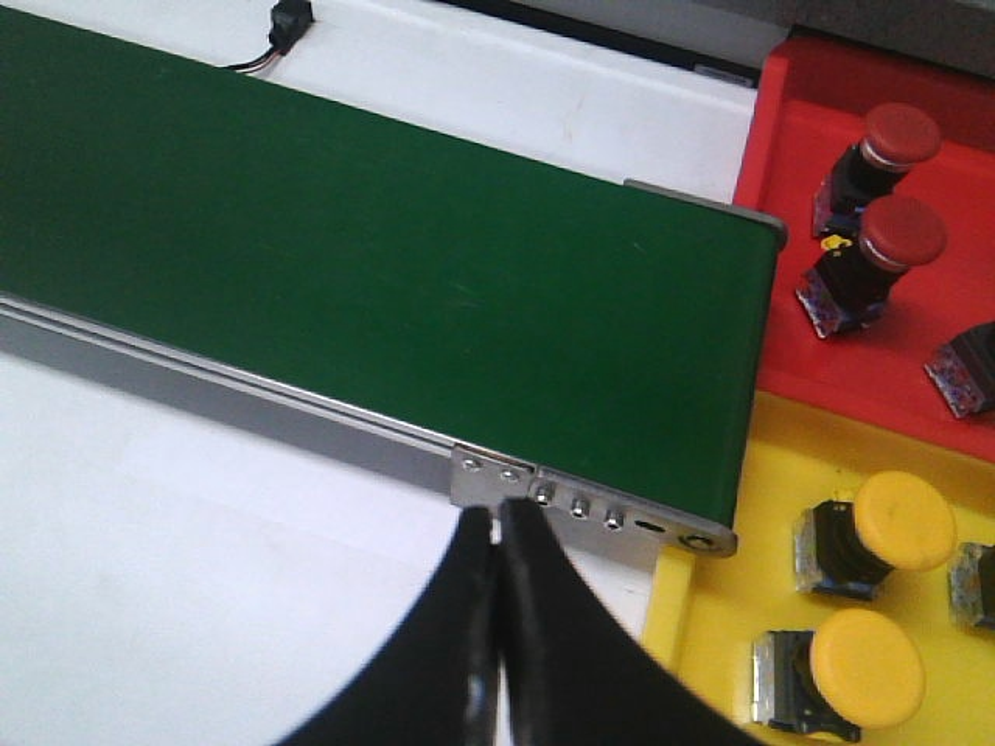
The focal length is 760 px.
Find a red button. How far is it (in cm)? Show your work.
Location: (904, 135)
Opposite edges: (866, 133), (939, 133)
Span in the image = 939 - 866 = 73 px
Actual span ≈ 3.5 cm
Distance from the camera = focal length × actual span / span in the image = 760 × 3.5 / 73 = 36.4 cm
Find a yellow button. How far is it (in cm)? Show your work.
Location: (868, 675)
Opposite edges: (827, 701), (907, 637)
Span in the image = √((907 - 827)² + (701 - 637)²) = 102 px
Actual span ≈ 3.6 cm
Distance from the camera = focal length × actual span / span in the image = 760 × 3.6 / 102 = 26.8 cm
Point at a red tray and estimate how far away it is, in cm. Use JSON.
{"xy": [820, 84], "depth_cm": 48.0}
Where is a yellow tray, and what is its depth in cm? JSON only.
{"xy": [810, 457], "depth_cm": 37.5}
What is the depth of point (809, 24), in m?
0.447
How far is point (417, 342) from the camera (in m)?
0.317
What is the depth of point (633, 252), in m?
0.346
